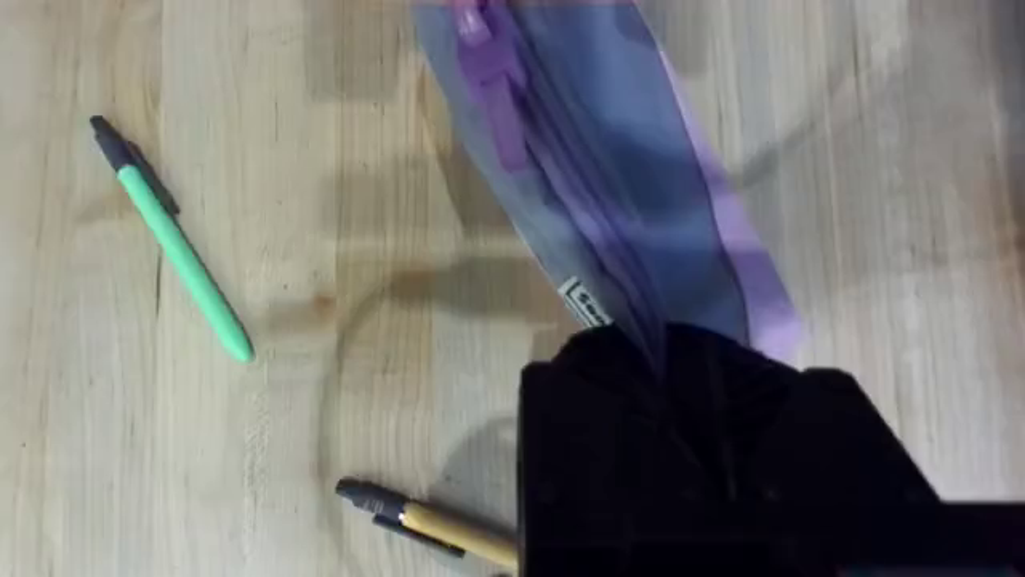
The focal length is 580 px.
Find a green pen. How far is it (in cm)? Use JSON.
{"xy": [176, 241], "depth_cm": 28.1}
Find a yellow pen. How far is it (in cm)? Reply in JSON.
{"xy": [433, 524], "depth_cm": 25.6}
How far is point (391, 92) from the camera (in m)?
0.284
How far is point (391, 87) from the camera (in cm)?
28.4
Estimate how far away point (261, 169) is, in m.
0.287
